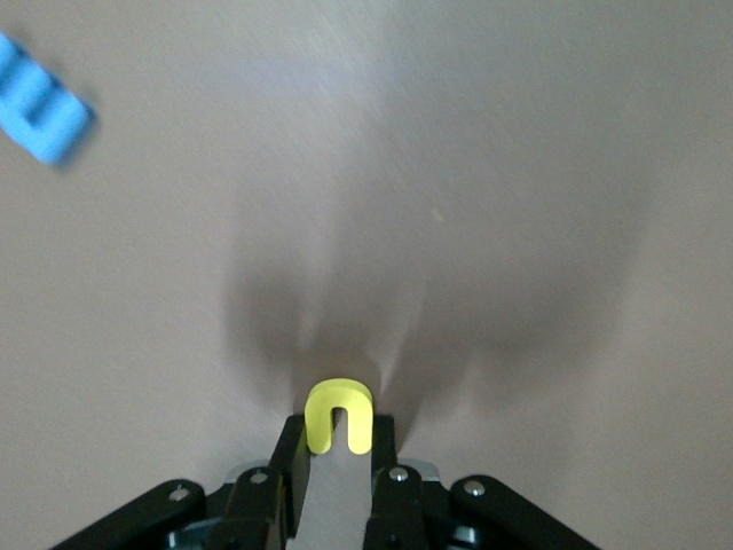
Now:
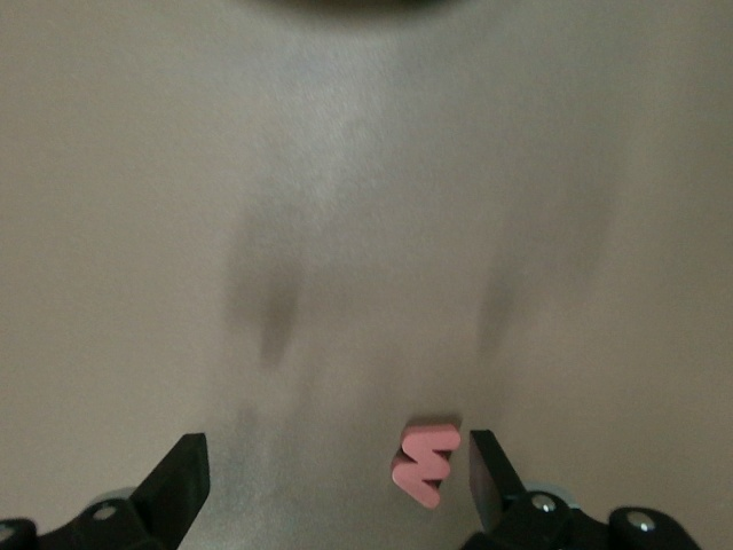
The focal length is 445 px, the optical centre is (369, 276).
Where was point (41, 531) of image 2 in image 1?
on the gripper
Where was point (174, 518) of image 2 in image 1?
on the gripper
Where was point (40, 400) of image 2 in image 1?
out of view
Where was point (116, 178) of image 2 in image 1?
out of view
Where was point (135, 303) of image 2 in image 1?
out of view
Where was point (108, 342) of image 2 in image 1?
out of view
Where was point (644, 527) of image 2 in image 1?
on the gripper
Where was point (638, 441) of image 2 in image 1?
out of view
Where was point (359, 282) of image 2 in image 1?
out of view
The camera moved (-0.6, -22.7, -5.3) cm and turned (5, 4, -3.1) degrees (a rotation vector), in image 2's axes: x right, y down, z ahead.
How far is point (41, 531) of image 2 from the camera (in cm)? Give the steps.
Match in image 1: it moves with the camera, so can't triangulate
Depth ≈ 19.5 cm
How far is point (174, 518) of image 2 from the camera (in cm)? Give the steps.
Match in image 1: it moves with the camera, so can't triangulate
Depth ≈ 12.2 cm
